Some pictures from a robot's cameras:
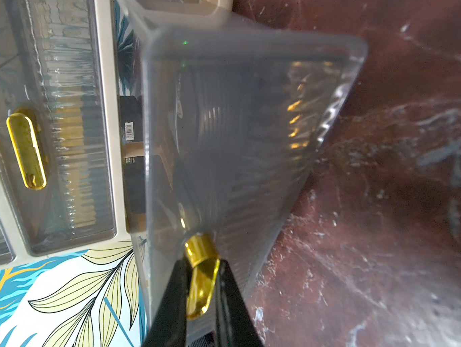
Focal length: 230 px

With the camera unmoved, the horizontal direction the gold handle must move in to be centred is right.
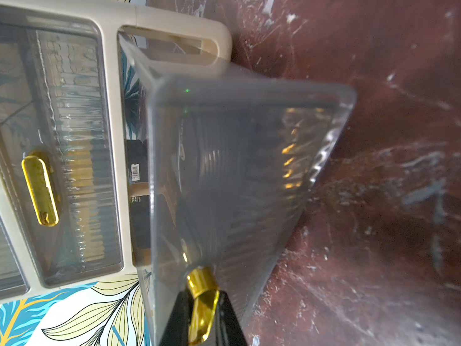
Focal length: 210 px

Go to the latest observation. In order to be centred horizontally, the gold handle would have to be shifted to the right.
